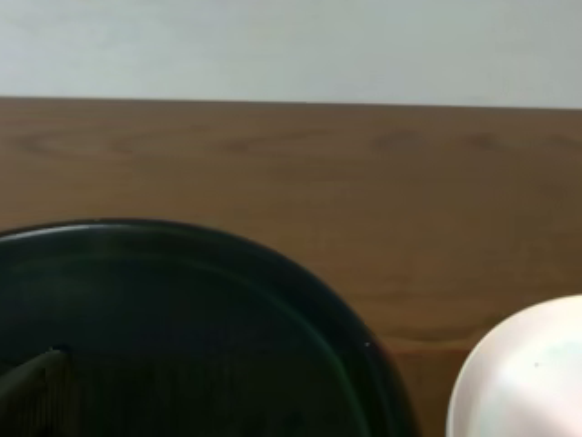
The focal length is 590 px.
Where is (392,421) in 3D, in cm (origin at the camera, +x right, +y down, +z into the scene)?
(4.7, 9.3, 27.2)

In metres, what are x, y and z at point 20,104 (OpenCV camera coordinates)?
(-0.277, -0.120, 0.638)

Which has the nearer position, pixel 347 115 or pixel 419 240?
pixel 419 240

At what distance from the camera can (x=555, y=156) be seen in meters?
0.498

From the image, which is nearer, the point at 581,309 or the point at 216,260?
the point at 581,309

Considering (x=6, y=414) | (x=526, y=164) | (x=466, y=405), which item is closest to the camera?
(x=6, y=414)

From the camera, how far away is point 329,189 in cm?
46.8

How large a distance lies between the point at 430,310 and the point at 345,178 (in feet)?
0.539

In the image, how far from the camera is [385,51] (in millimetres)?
571

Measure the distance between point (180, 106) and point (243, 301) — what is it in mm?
319

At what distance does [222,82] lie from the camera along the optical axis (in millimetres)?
616

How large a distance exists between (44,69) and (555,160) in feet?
1.711

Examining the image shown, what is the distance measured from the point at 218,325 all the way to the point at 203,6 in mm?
354

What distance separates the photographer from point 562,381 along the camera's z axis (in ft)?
0.943

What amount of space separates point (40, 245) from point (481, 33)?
1.388 feet

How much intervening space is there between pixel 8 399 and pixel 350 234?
1.125 feet

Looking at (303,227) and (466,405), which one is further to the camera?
(303,227)

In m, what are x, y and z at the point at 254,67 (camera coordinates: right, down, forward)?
(-0.035, -0.154, 0.601)

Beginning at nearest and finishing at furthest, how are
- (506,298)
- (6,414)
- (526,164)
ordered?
(6,414) < (506,298) < (526,164)

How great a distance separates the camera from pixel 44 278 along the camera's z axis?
0.390 metres

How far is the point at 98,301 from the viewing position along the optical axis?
14.50 inches

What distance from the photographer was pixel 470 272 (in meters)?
0.374

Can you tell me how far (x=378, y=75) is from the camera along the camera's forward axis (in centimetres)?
58.6
